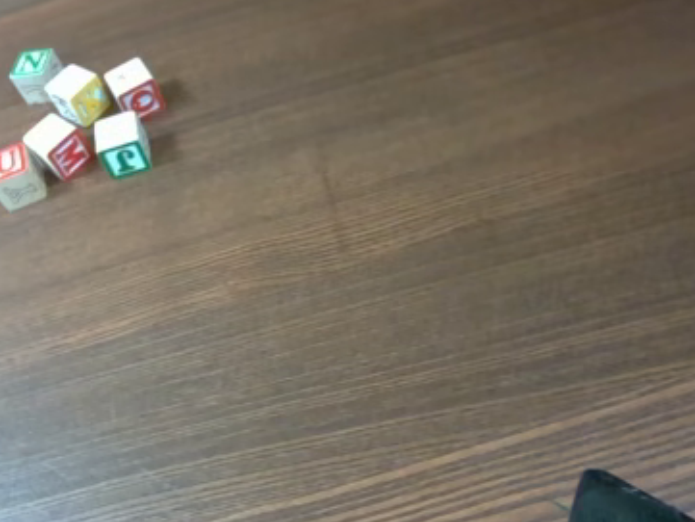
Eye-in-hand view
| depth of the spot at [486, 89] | 17.1 in |
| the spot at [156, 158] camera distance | 17.0 in |
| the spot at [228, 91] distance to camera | 18.1 in |
